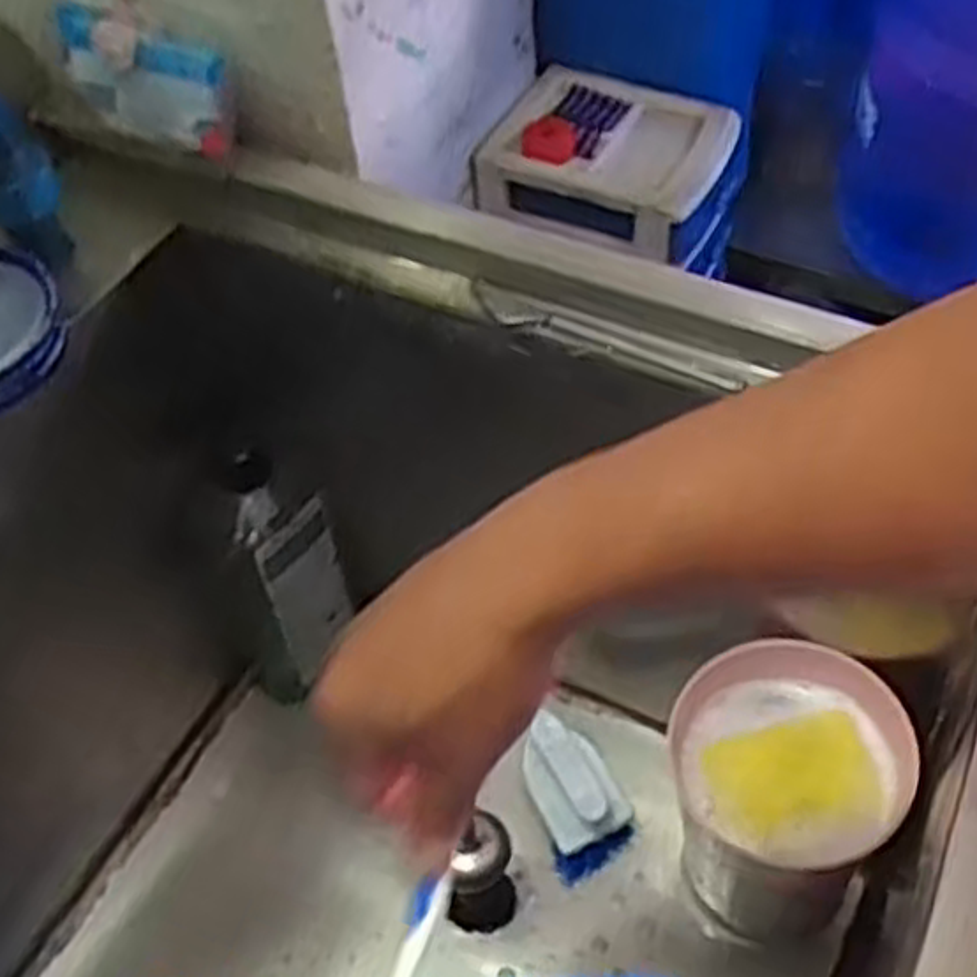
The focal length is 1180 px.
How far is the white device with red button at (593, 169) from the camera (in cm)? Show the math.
Edges: (492, 131), (709, 195)
Real size ~ 16.9 cm
Size in the image = sqrt((709 - 492)**2 + (195 - 131)**2) = 226 px
Depth = focal length * real size / size in the image = 1180 * 16.9 / 226 = 88.2 cm
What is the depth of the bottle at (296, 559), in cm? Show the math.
Edges: (247, 448), (307, 694)
Real size ~ 17.7 cm
Size in the image = sqrt((307 - 247)**2 + (694 - 448)**2) = 253 px
Depth = focal length * real size / size in the image = 1180 * 17.7 / 253 = 82.6 cm
